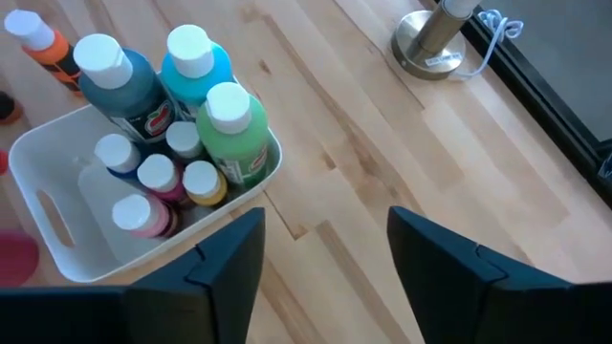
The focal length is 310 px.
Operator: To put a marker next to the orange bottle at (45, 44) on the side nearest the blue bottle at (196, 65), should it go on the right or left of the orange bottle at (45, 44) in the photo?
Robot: right
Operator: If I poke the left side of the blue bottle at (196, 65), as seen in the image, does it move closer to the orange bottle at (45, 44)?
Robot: no
